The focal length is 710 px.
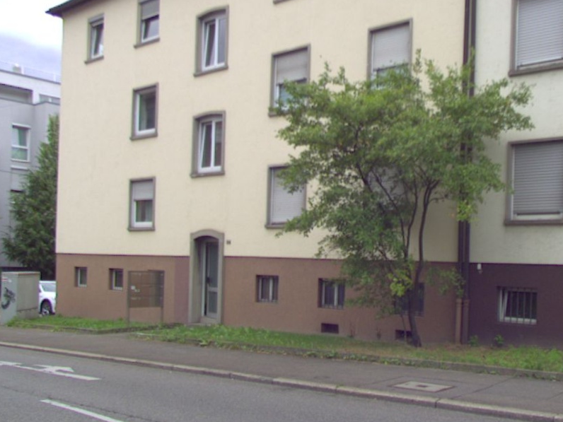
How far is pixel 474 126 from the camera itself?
11.7m

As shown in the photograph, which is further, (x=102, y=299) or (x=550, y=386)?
(x=102, y=299)

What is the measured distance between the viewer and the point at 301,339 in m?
16.3

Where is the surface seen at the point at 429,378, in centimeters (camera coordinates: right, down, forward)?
(225, 247, 1048)

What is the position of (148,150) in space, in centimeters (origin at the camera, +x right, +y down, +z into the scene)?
(-416, -185, 2284)

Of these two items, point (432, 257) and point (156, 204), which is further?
point (156, 204)

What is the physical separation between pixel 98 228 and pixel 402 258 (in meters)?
14.1

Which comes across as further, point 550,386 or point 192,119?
point 192,119

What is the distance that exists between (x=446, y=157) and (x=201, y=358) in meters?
6.02

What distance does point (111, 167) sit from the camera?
24.3 metres

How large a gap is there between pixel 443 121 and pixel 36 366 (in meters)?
8.99

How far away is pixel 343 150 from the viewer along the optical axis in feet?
51.9

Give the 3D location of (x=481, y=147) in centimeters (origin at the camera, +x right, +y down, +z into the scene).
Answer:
(408, -126, 1425)

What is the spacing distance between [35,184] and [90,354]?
31.1 metres

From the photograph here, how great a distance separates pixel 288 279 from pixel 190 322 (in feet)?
13.6

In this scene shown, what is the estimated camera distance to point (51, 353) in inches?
620

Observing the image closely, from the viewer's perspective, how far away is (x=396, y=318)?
51.1 feet

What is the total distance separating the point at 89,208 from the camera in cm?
2515

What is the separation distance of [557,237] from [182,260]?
11642 mm

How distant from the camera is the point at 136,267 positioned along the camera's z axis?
2292 centimetres

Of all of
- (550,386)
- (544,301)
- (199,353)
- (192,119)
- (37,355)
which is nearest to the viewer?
(550,386)

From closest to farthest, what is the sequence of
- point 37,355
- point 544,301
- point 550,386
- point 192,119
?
point 550,386 < point 544,301 < point 37,355 < point 192,119

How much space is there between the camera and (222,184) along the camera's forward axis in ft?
66.1
